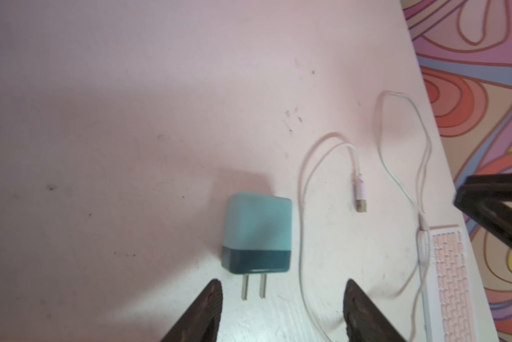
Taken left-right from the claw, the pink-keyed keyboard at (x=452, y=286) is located 24.8 cm to the right.
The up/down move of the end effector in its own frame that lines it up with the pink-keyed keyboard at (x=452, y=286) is 17.4 cm down.
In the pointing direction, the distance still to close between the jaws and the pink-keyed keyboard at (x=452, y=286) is 12.8 cm.
